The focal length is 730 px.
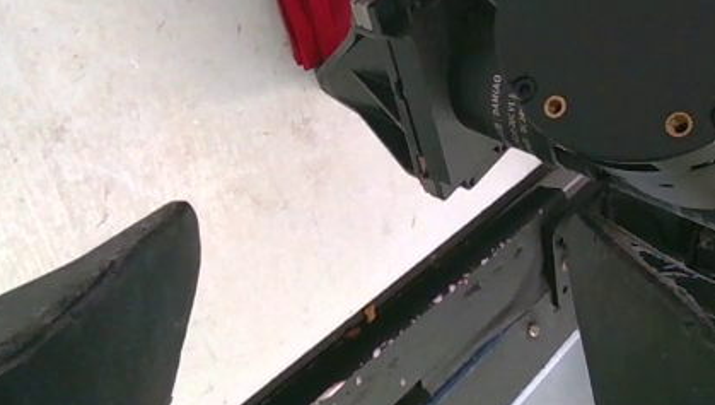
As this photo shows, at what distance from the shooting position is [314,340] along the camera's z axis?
1.206 ft

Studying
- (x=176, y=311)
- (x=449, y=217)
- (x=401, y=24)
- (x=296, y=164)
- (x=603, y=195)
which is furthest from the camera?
(x=603, y=195)

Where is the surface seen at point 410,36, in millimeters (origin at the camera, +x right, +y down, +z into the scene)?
(15, -47, 206)

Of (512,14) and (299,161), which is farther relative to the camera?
(299,161)

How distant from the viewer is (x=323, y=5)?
1.054 ft

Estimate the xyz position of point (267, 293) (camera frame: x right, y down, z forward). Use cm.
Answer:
(-4.0, 4.0, 33.9)

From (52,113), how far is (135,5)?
49 millimetres

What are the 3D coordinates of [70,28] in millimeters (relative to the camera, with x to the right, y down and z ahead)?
(-97, -60, 249)

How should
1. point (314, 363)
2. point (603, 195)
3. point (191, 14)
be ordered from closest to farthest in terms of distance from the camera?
point (191, 14) < point (314, 363) < point (603, 195)

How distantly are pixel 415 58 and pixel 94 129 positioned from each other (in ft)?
0.401

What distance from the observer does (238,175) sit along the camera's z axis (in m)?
0.313

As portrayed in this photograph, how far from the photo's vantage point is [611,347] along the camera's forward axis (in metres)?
0.120

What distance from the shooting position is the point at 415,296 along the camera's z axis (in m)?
0.419

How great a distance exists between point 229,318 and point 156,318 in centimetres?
20.3

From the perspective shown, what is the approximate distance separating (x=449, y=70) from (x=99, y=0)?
0.413 ft

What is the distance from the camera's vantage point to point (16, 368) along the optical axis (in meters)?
0.081

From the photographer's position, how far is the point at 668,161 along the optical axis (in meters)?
0.126

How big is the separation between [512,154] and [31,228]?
300 mm

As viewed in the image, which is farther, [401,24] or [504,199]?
[504,199]

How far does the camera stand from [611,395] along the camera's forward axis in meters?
0.121

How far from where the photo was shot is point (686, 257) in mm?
504

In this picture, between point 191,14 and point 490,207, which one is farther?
point 490,207

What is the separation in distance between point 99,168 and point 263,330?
0.372 feet
